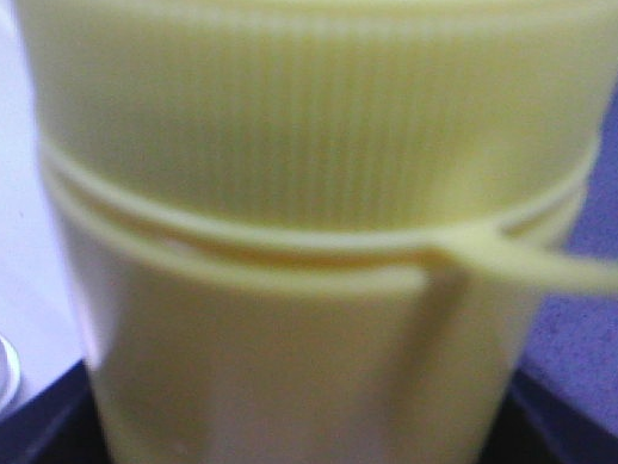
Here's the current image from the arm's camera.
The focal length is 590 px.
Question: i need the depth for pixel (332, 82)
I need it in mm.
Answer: 56 millimetres

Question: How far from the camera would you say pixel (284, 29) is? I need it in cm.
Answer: 5.7 centimetres

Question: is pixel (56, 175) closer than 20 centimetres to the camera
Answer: yep

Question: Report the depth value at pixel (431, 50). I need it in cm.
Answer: 6.2 centimetres

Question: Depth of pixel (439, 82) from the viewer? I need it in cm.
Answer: 6.2 centimetres

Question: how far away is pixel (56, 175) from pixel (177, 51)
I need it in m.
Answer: 0.024 metres

